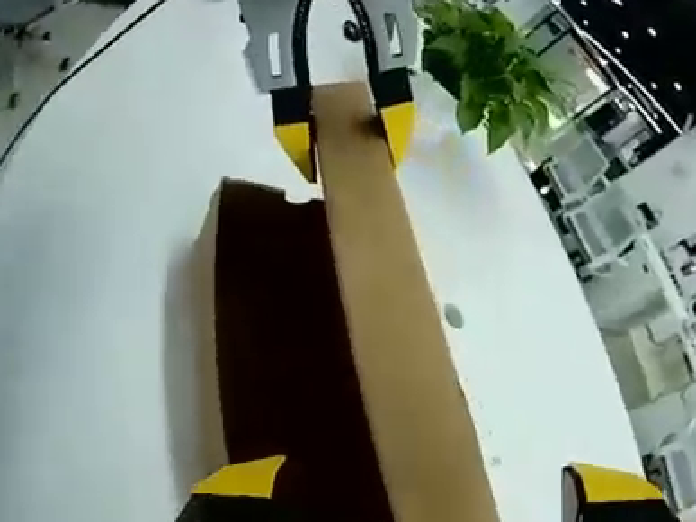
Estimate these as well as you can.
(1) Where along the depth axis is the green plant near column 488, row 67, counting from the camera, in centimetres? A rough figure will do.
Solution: 60 centimetres.
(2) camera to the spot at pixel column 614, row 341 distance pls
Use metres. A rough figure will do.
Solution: 2.91 metres.
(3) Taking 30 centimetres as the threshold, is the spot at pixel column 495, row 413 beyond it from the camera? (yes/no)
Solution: Yes.
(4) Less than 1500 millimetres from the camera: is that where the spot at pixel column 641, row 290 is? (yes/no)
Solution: No.
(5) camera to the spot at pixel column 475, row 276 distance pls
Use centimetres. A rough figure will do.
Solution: 61 centimetres.
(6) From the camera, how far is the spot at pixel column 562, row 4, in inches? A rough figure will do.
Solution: 187 inches.
